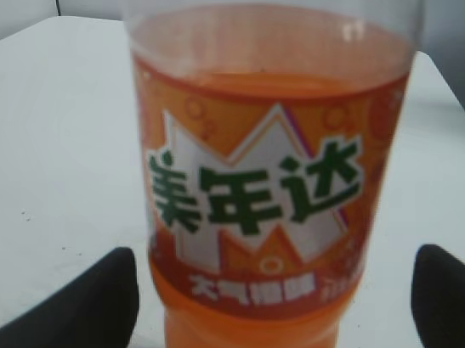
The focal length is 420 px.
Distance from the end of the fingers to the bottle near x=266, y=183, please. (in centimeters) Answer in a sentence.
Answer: The distance from the fingertips to the bottle near x=266, y=183 is 5.5 cm.
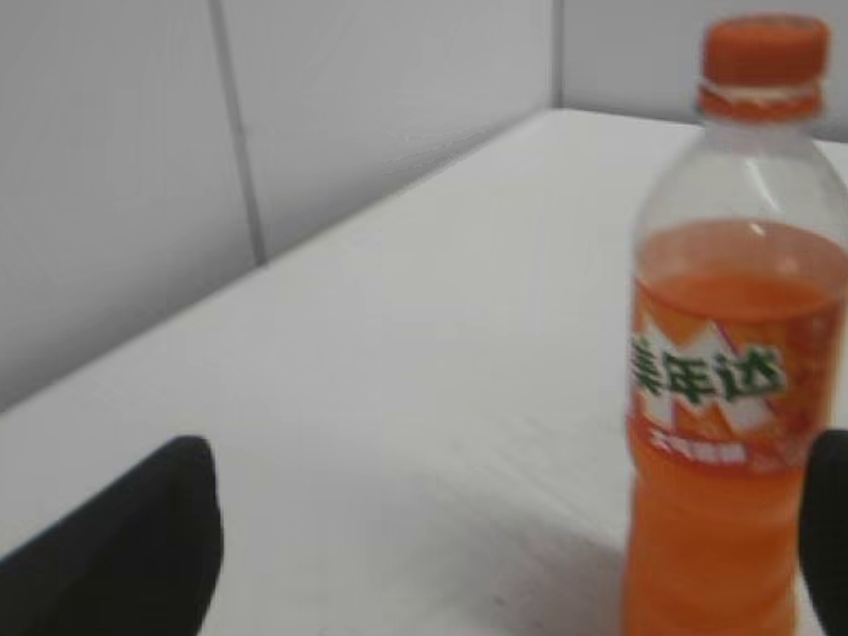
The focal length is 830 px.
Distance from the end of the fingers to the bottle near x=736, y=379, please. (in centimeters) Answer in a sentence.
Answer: The distance from the fingertips to the bottle near x=736, y=379 is 11.4 cm.
